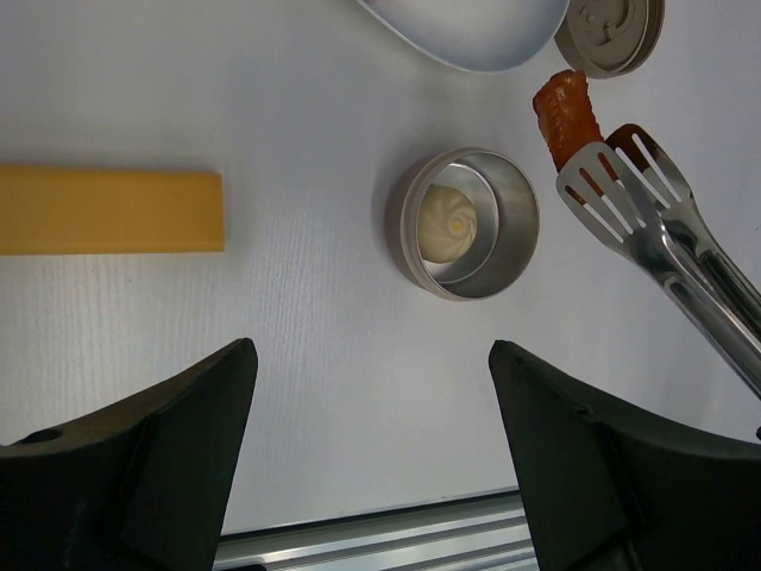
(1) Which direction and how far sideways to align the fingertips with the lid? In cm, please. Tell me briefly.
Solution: 20.4 cm right.
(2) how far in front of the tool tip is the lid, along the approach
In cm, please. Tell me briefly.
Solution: The lid: 36.4 cm.
